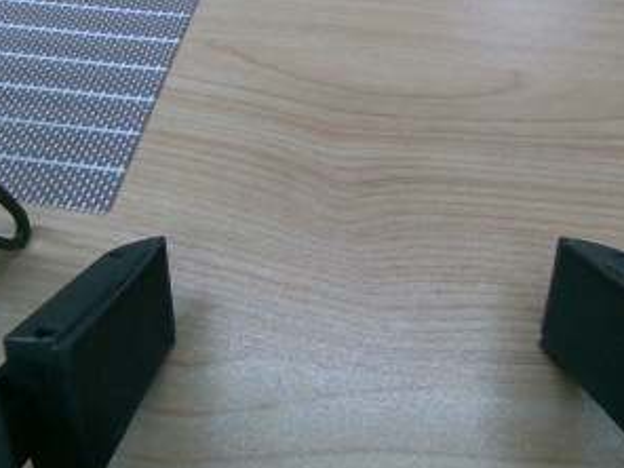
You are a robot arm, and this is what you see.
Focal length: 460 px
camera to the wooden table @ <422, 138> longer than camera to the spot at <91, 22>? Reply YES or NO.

NO

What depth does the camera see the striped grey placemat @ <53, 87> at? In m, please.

I'd estimate 0.139 m.

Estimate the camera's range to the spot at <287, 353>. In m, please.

It's roughly 0.101 m from the lens.

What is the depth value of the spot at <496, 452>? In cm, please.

Somewhere near 9.1 cm.

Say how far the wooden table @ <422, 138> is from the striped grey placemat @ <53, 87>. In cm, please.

Close to 11.1 cm.

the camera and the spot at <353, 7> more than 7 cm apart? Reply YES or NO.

YES

